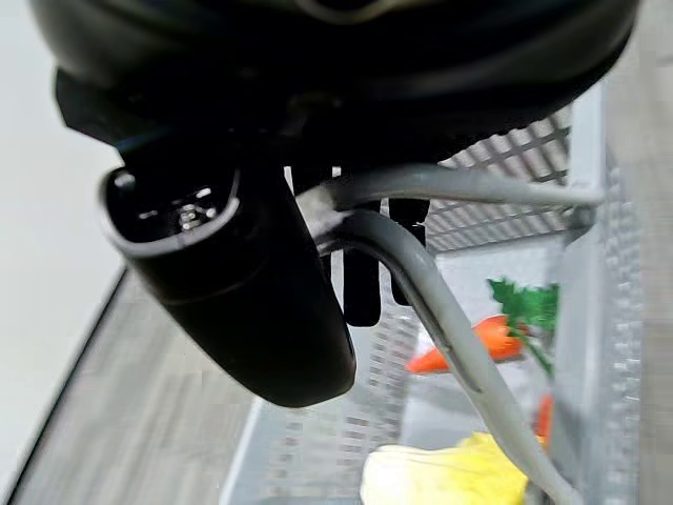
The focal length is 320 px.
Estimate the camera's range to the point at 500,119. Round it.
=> The point at 500,119 sits about 6 cm away.
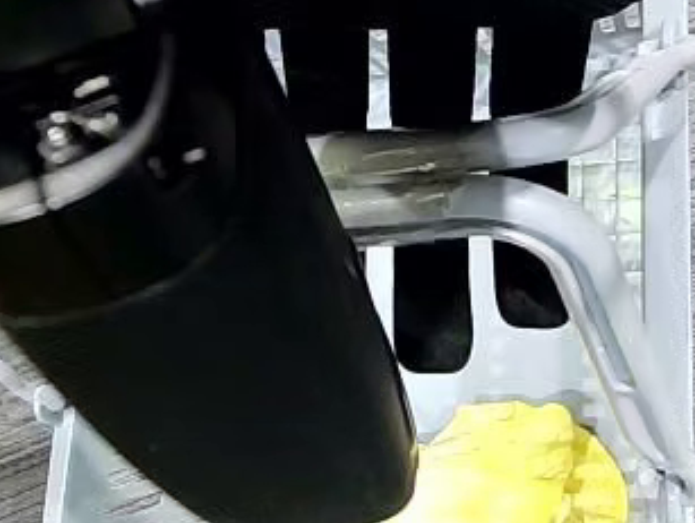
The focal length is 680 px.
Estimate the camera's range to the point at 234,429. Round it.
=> The point at 234,429 sits about 8 cm away.
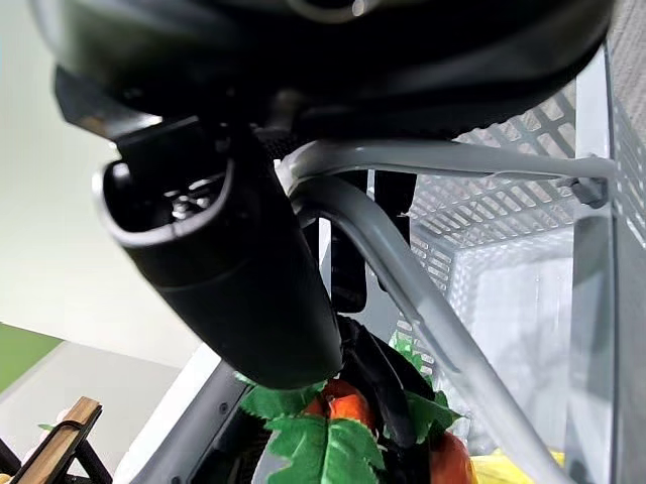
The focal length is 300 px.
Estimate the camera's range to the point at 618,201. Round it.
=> The point at 618,201 sits about 17 cm away.
